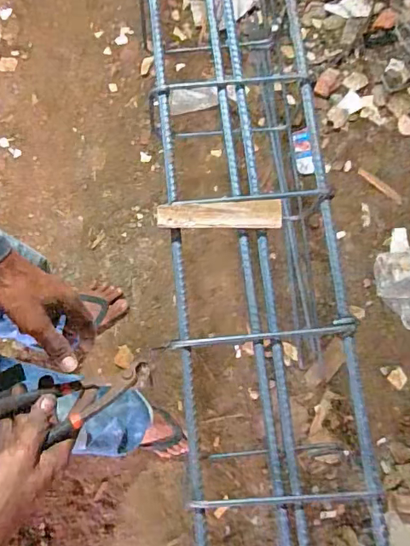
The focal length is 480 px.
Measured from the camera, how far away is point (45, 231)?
127.7 cm

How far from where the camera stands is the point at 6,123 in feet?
4.355

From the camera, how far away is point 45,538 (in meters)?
1.179

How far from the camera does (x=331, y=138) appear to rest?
142.0cm

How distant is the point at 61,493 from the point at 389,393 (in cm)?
89.1

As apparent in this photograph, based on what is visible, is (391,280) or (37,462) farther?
(391,280)

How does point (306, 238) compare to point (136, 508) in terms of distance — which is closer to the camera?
point (136, 508)

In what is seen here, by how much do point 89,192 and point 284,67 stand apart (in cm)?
69.0

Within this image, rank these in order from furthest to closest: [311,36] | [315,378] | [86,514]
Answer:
[311,36] → [315,378] → [86,514]

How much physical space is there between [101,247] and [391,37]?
1091 mm

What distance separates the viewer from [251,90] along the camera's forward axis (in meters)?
1.373

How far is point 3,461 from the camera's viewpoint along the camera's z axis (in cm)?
44.3

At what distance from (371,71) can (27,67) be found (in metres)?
1.028

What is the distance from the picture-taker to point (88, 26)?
4.576 ft

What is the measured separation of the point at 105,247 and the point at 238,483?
704mm

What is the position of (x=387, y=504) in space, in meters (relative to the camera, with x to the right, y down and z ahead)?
(0.452, 0.579, 1.288)

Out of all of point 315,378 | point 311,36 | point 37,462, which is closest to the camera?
point 37,462

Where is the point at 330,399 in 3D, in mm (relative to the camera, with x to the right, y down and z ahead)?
(321, 326, 1310)

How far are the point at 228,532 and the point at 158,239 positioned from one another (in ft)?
2.525

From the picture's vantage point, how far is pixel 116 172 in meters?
1.340

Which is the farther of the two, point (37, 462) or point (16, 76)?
point (16, 76)

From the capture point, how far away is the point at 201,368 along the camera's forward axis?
129.7 cm

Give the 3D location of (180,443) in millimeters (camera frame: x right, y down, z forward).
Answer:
(-66, 412, 1193)
